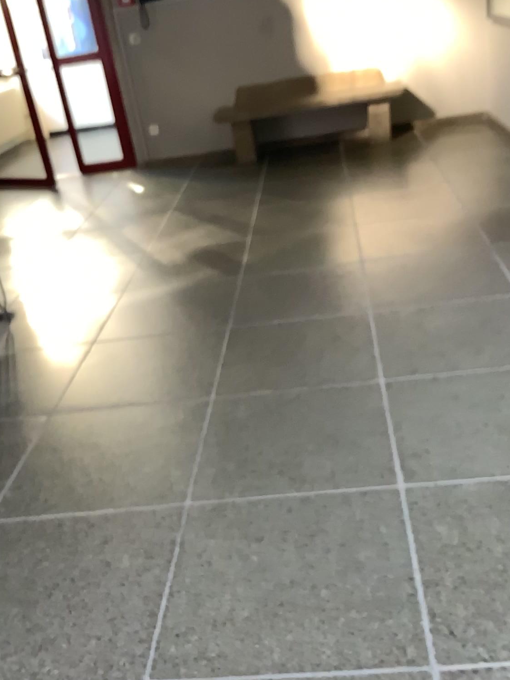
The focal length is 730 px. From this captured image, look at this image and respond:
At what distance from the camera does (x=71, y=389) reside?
323cm

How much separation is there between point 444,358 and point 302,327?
736 millimetres

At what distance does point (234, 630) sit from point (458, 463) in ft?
3.00

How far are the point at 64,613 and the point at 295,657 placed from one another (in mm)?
676

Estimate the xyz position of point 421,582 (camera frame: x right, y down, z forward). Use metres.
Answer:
(0.44, 0.63, 1.90)

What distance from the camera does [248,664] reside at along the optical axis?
1759 millimetres

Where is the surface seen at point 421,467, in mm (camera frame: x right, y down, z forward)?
(534, 408, 2343)

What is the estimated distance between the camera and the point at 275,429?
2.68 meters

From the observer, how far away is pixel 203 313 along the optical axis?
3771 mm

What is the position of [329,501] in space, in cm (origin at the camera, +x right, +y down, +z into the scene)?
(23, 50, 227)

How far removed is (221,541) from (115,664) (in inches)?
19.0

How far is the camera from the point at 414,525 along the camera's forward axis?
2107 millimetres

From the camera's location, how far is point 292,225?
4813mm

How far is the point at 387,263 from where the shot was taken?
3.98 metres

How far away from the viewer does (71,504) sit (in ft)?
8.09

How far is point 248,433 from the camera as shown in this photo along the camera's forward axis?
2688mm

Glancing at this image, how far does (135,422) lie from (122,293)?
1480 millimetres
